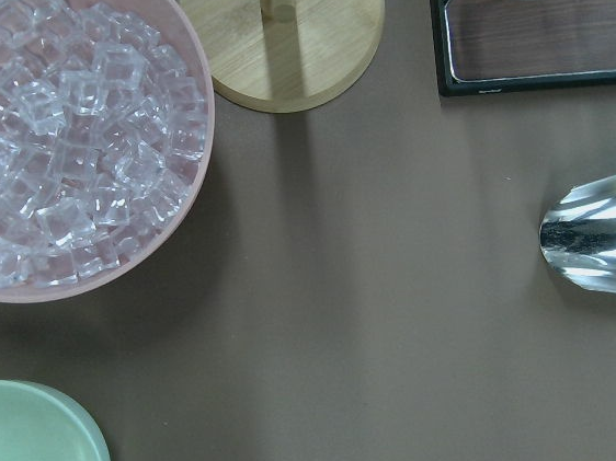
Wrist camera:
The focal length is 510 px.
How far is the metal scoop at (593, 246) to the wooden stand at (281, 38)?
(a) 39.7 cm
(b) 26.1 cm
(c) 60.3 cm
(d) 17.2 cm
(b)
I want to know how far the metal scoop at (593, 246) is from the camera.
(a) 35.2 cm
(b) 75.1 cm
(a)
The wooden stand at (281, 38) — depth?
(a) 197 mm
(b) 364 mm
(b)
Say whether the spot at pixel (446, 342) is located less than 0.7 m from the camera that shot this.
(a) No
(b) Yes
(b)
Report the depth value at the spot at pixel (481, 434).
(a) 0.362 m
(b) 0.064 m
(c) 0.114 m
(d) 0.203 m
(a)
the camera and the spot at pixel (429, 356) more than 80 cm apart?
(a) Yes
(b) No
(b)
